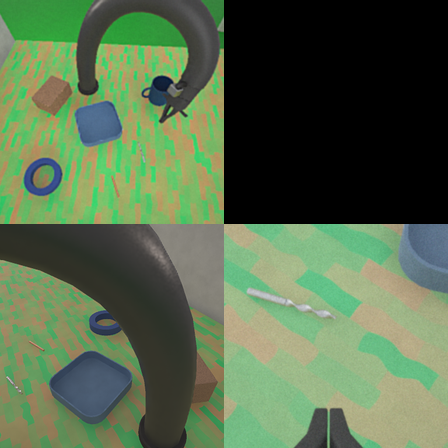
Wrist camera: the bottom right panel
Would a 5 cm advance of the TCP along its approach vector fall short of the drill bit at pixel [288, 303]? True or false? True
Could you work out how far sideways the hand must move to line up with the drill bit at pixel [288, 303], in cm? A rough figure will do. 3 cm to the left.
